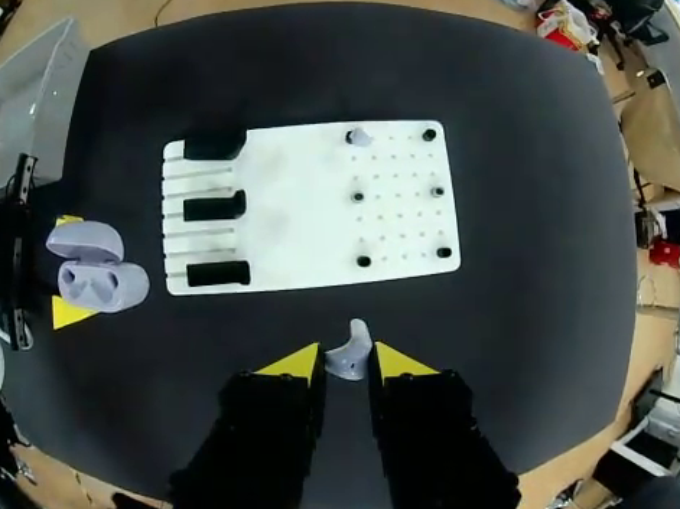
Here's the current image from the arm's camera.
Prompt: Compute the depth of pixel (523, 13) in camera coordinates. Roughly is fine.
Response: 107 cm

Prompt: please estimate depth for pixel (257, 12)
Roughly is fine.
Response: 28 cm

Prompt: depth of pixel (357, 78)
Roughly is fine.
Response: 29 cm

